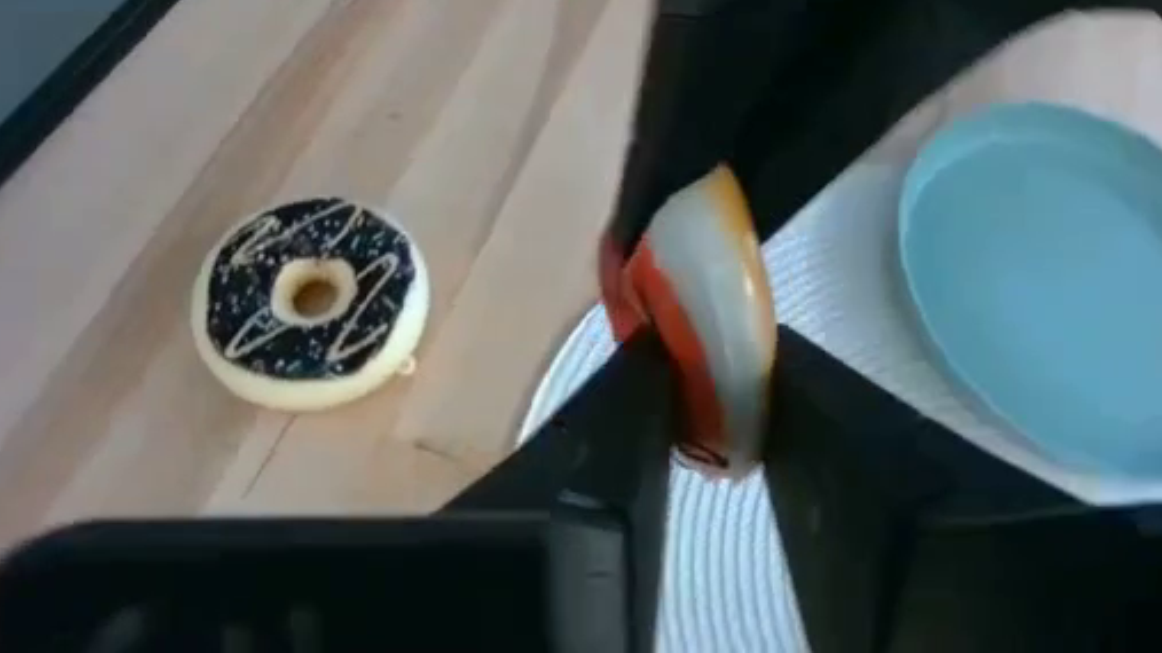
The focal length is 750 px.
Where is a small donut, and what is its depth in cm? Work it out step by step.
Position in the image: (310, 296)
Edges: (277, 206), (343, 402)
Span in pixels = sqrt((343 - 277)^2 + (402 - 206)^2) = 207 px
Real span: about 7.8 cm
Distance = focal length * real span / span in pixels = 750 * 7.8 / 207 = 28.3 cm
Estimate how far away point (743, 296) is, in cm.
9.6
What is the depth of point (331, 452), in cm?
26.8
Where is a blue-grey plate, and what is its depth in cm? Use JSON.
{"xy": [1096, 289], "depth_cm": 34.9}
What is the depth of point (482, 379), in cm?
28.9
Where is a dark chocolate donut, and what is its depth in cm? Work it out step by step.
Position in the image: (326, 227)
Edges: (216, 253), (393, 323)
Span in pixels = sqrt((393 - 216)^2 + (323 - 253)^2) = 190 px
Real span: about 7.0 cm
Distance = focal length * real span / span in pixels = 750 * 7.0 / 190 = 27.6 cm
